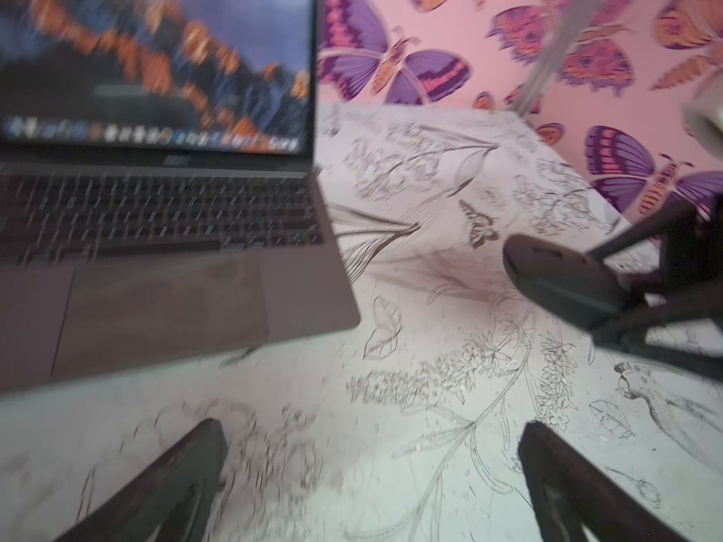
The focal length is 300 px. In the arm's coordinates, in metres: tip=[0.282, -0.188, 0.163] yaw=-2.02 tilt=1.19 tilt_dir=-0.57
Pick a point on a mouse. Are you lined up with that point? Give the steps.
Mouse: pixel (560, 282)
Spot straight below the gripper: (310, 495)
Error right in the picture ~ 0.113 m
Error up in the picture ~ 0.083 m
Picture right, in the arm's axes = (cos(yaw), sin(yaw)) = (cos(-2.02), sin(-2.02)) = (-0.434, -0.901)
Picture up, in the arm's axes = (-sin(yaw), cos(yaw)) = (0.901, -0.434)
Move = error right * picture right + error up * picture up = 0.113 * (-0.434, -0.901) + 0.083 * (0.901, -0.434) = (0.026, -0.138) m
Goal = tip + move = (0.282, -0.188) + (0.026, -0.138) = (0.308, -0.326) m
Distance to move = sqrt(0.026**2 + (-0.138)**2) = 0.140 m
Lined up (within 0.02 m)? 0.140 >= 0.02, so no
